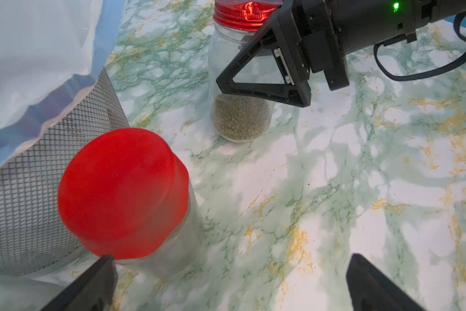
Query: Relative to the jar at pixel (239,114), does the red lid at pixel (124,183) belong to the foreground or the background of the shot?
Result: The foreground.
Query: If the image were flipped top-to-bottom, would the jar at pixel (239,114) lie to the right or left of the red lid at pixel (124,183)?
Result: Right.
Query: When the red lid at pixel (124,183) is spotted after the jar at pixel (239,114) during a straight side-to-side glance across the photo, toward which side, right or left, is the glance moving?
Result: Left.
